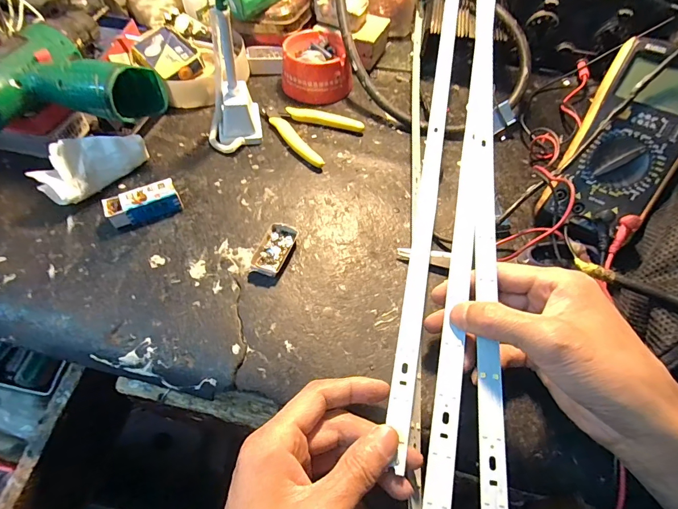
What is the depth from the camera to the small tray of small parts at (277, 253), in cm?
32.1
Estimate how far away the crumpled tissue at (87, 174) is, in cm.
34.5
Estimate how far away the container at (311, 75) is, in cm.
44.9
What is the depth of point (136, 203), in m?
0.325
